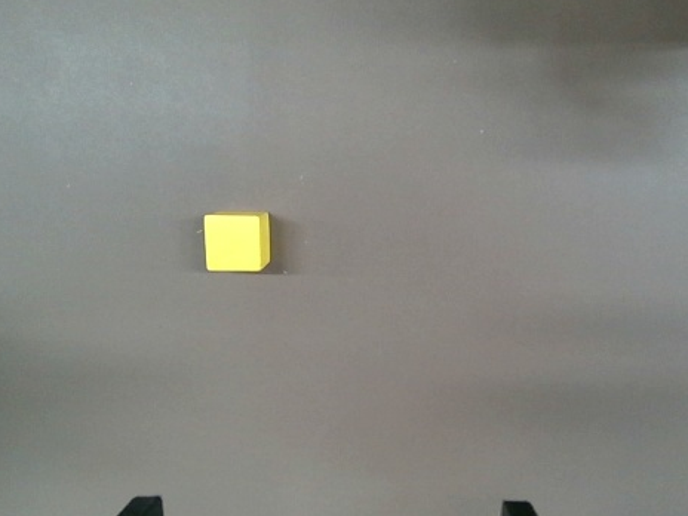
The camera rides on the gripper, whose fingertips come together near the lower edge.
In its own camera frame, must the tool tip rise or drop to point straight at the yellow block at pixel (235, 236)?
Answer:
up
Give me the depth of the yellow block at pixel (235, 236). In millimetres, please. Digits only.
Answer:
504
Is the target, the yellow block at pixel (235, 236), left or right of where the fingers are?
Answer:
left
